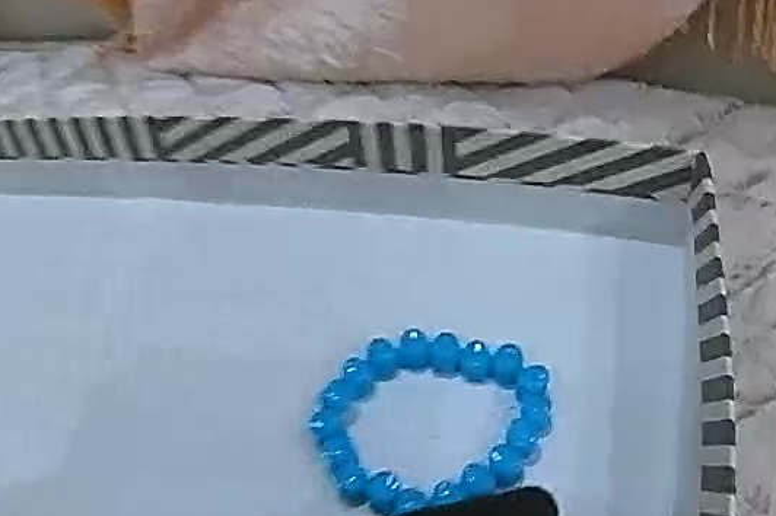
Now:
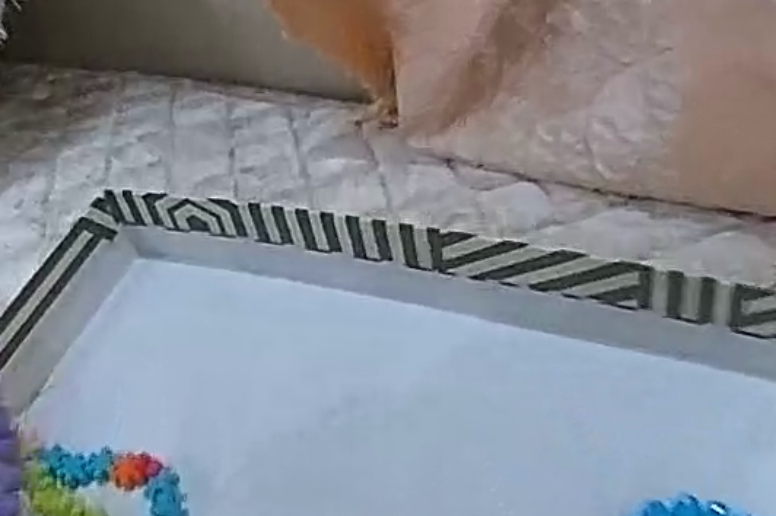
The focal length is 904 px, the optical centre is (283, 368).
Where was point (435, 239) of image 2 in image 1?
[153, 127]
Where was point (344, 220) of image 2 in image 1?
[70, 122]
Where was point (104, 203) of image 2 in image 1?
out of view
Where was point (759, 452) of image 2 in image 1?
[489, 288]
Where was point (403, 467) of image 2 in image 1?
[136, 343]
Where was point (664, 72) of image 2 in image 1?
out of view
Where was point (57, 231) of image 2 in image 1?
out of view
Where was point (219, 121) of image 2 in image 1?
out of view
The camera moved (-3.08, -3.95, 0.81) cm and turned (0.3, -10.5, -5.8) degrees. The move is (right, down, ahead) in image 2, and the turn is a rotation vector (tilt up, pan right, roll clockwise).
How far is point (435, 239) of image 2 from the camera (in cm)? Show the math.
In image 1: (153, 127)
Lens distortion: too large to triangulate
Depth ≈ 29.4 cm
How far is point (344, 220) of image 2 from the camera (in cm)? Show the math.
In image 1: (70, 122)
Lens distortion: too large to triangulate
Depth ≈ 31.0 cm
